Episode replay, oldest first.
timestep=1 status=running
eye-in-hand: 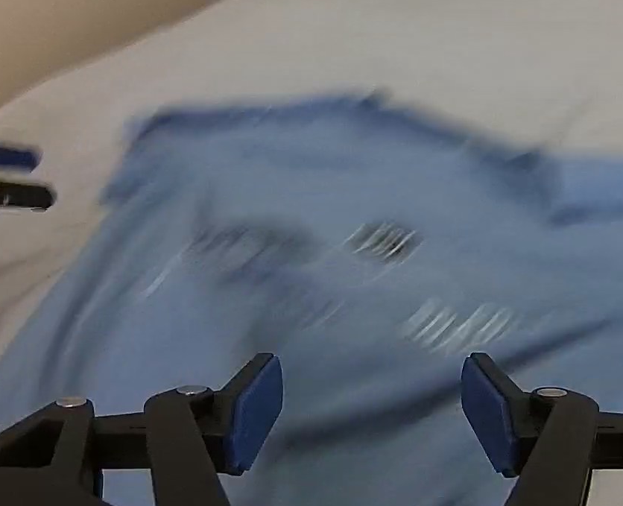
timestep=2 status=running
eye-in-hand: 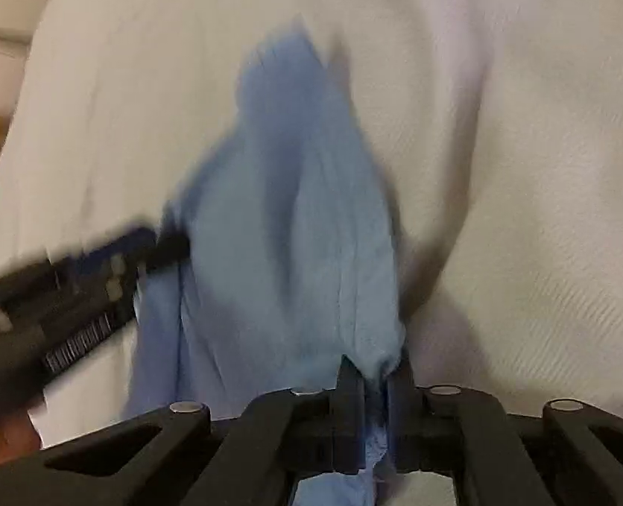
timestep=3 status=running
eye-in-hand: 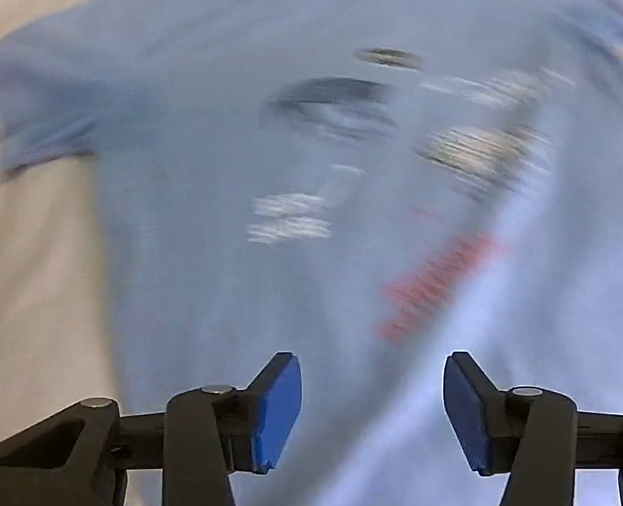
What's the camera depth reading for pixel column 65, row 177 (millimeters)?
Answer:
363 mm
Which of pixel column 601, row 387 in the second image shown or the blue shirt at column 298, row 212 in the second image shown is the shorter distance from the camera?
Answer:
Pixel column 601, row 387 in the second image shown
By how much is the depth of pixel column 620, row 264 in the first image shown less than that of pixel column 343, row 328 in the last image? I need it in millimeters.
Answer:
54 mm
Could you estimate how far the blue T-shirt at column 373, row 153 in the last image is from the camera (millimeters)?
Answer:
353 mm
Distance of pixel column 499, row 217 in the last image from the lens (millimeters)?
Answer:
328 mm
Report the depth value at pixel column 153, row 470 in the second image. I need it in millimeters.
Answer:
71 mm
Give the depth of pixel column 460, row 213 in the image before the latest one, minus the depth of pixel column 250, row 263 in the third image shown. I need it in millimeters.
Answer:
-167 mm
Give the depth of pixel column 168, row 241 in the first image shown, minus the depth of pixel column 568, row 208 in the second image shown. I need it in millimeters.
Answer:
171 mm
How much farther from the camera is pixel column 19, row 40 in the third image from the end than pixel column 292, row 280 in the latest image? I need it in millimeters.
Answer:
1286 mm
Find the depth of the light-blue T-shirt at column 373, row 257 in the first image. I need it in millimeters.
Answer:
273 mm
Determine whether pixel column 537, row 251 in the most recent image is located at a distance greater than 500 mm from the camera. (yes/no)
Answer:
No
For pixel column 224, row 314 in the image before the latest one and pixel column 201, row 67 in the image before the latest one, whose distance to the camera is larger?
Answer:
Pixel column 201, row 67 in the image before the latest one
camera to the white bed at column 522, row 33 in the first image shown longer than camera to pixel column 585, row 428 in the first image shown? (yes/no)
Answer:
Yes
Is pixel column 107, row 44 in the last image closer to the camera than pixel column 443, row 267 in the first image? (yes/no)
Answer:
No
